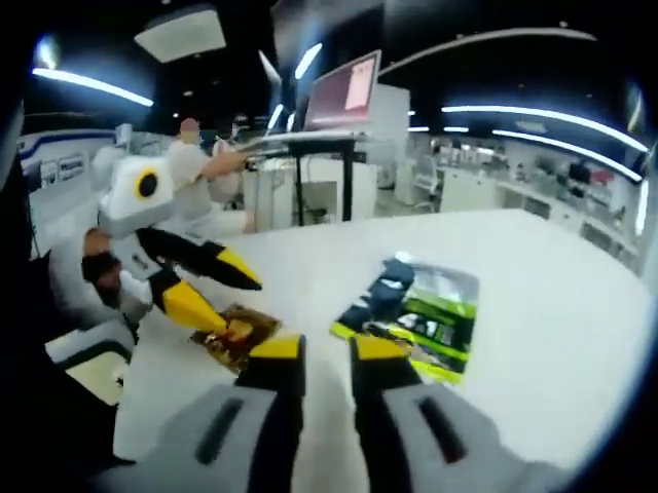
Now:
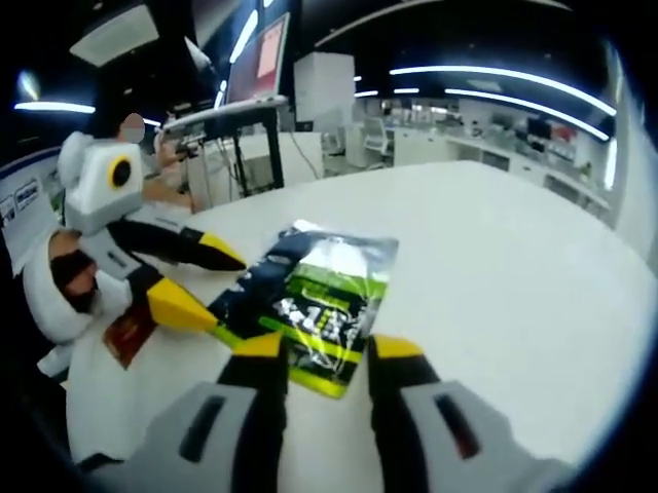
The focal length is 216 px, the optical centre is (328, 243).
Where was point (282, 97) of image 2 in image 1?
[370, 133]
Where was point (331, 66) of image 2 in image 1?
[388, 98]
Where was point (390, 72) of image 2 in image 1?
[442, 109]
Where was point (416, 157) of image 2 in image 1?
[464, 200]
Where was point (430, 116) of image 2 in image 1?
[476, 157]
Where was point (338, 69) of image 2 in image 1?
[395, 102]
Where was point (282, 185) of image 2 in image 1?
[350, 214]
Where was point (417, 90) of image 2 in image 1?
[467, 130]
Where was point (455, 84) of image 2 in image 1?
[504, 125]
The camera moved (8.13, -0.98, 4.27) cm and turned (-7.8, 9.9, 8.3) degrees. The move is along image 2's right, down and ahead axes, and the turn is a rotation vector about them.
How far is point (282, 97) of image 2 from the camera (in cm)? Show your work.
Same point in image 1: (370, 133)
Lens distortion: too large to triangulate
Depth ≈ 38.3 cm
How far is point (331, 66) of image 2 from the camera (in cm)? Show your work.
Same point in image 1: (388, 98)
Lens distortion: too large to triangulate
Depth ≈ 335.5 cm
